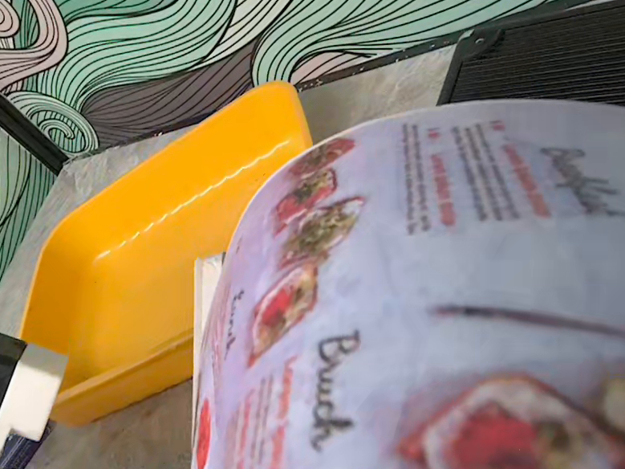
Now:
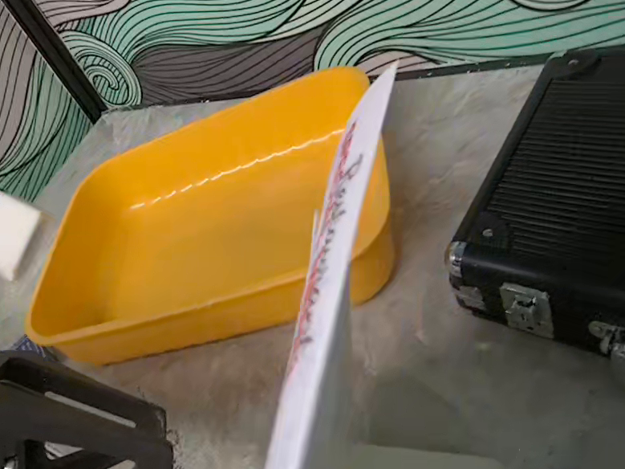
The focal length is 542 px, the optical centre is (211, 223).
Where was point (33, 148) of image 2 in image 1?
[1, 212]
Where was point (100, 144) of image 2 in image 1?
[65, 195]
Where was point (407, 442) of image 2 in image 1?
hidden
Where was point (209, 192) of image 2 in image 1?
[171, 225]
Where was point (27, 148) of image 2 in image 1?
out of view
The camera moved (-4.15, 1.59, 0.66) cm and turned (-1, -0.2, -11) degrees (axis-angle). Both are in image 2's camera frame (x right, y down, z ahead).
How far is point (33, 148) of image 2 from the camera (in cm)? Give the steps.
Match in image 1: (1, 212)
Lens distortion: small
With the camera's turn undone = (1, 212) rotated by (1, 0.2, 11) degrees = (10, 163)
Disparity in x = 10 - 33 = -23 px
Pixels from centre = 10 - 211 = -201 px
Depth = (focal length · move right - pixels from centre · move ahead) / disparity = (542 · (-4.15) - (-201) · 0.66) / (-23) = (-2249.3 - (-132.66)) / (-23) = -2116.64 / (-23) = 92.0 cm
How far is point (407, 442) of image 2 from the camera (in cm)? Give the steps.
Match in image 1: hidden, so can't triangulate
Estimated depth ≈ 34.6 cm
